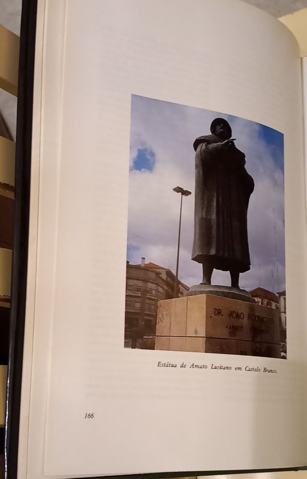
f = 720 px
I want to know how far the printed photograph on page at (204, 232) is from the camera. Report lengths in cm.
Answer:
45.7 cm
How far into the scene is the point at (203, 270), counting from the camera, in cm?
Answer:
45.3 cm
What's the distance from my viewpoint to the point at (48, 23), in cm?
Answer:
43.5 cm
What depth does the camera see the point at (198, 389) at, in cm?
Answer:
43.4 cm
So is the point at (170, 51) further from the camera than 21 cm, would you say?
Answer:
Yes
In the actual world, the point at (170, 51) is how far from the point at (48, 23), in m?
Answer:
0.080 m
